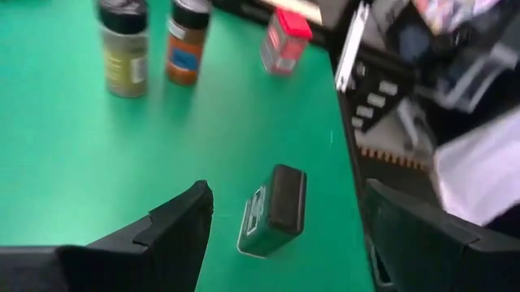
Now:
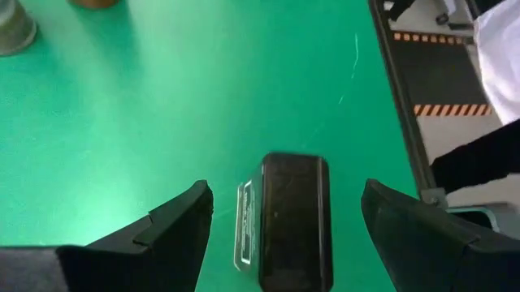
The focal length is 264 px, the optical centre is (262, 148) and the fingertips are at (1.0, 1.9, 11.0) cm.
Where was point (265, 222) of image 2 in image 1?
[271, 197]
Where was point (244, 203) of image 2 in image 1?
[254, 204]
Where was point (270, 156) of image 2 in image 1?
[277, 167]
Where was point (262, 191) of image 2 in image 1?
[271, 185]
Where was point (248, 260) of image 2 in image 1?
[254, 228]
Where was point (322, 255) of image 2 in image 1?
[299, 217]
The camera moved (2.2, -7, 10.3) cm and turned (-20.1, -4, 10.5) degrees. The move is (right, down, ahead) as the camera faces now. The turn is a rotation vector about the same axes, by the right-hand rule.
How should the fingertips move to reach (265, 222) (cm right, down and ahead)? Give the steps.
In image 1: (271, 197)
Lens distortion: small
Corrected for the turn = (271, 197) rotated by (20.1, 4, -10.5) degrees = (290, 100)
Shift in y = 100 - 222 = -122 px
Pixels from centre = 100 - 148 = -48 px
Depth = (focal length · move down - pixels from centre · move ahead) / shift = (264 · (-7) - (-48) · 10.3) / (-122) = (-1848 - (-494.4)) / (-122) = -1353.6 / (-122) = 11.1 cm
Right of the camera = (x - centre x) · depth / focal length = (265 - 262) · 11.1 / 264 = 0.1 cm
Down from the camera = (y - centre y) · depth / focal length = (222 - 148) · 11.1 / 264 = 3.1 cm
From the fingertips = (right, down, depth) - fingertips = (0.1, 3.1, 11.1) - (1.0, 1.9, 11.0) = (-0.9, 1.2, 0.1) cm
Between the fingers? maybe
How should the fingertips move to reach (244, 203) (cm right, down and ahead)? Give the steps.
In image 1: (254, 204)
Lens distortion: small
Corrected for the turn = (254, 204) rotated by (20.1, 4, -10.5) degrees = (274, 110)
Shift in y = 110 - 203 = -93 px
Pixels from centre = 110 - 148 = -38 px
Depth = (focal length · move down - pixels from centre · move ahead) / shift = (264 · (-7) - (-38) · 10.3) / (-93) = (-1848 - (-391.4)) / (-93) = -1456.6 / (-93) = 15.7 cm
Right of the camera = (x - centre x) · depth / focal length = (244 - 262) · 15.7 / 264 = -1.1 cm
Down from the camera = (y - centre y) · depth / focal length = (203 - 148) · 15.7 / 264 = 3.3 cm
From the fingertips = (right, down, depth) - fingertips = (-1.1, 3.3, 15.7) - (1.0, 1.9, 11.0) = (-2.1, 1.4, 4.7) cm
Between the fingers? no
